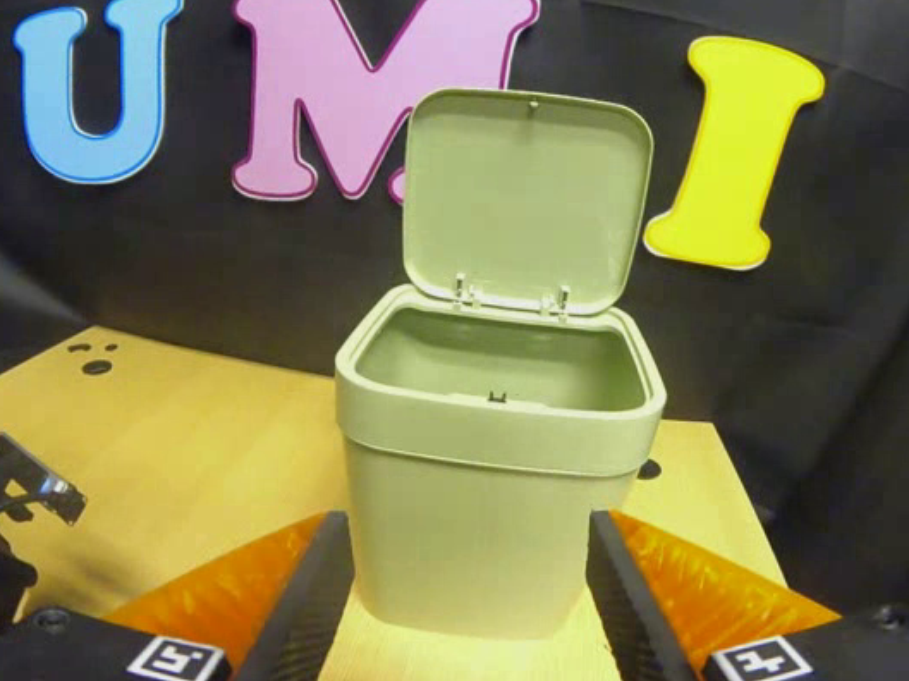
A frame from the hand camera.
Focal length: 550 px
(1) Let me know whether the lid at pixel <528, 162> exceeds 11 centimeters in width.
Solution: Yes.
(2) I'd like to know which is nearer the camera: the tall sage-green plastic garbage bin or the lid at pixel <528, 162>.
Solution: lid
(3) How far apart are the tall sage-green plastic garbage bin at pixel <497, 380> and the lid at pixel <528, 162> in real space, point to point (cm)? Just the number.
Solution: 23.2
